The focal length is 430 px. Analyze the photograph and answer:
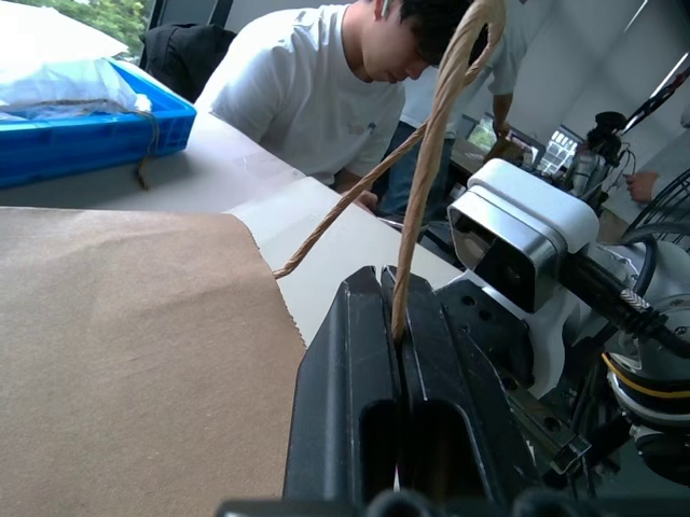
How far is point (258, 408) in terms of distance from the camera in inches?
10.09

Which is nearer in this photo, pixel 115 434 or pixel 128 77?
pixel 115 434

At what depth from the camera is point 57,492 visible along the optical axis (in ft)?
0.571

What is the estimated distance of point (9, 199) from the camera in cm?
31.0

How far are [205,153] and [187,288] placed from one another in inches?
11.68

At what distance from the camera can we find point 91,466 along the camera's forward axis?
0.613 feet

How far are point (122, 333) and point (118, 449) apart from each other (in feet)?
0.249

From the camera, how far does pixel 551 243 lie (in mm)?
147

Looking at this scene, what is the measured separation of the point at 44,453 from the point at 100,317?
0.296 feet

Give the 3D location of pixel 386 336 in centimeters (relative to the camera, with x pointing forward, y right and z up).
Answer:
(6.7, 0.6, -1.2)

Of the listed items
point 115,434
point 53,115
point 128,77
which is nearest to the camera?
point 115,434

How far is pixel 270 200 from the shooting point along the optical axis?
1.751ft

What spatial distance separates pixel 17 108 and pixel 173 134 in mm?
170

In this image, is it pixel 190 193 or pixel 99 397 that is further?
pixel 190 193

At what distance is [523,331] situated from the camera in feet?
0.590

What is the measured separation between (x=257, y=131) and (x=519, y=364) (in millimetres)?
732

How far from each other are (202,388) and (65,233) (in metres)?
0.161

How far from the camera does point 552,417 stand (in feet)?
0.469

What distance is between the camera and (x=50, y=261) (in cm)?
27.3

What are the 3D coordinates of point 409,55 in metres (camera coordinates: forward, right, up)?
(0.759, 0.115, 0.367)

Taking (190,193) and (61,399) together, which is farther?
(190,193)

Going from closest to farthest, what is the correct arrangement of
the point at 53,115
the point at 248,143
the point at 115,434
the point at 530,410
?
the point at 530,410 → the point at 115,434 → the point at 53,115 → the point at 248,143

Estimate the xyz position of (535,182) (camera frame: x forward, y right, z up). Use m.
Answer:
(0.160, 0.072, 0.029)
